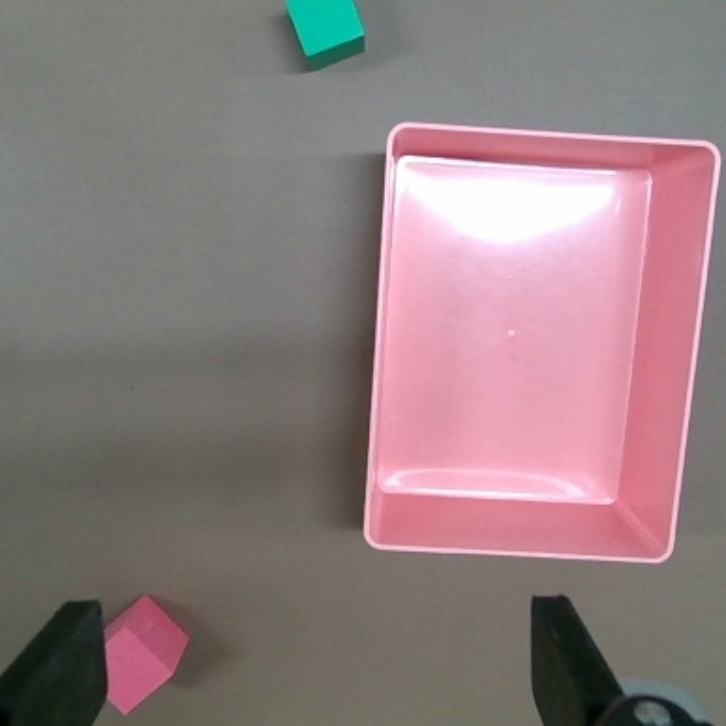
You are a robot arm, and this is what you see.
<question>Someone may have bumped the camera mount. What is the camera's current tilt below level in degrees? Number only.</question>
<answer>80</answer>
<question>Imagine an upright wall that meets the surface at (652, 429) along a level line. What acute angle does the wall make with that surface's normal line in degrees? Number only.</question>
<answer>86</answer>
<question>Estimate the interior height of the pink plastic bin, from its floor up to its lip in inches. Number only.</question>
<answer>4</answer>
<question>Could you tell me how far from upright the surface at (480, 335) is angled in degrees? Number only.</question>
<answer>90</answer>
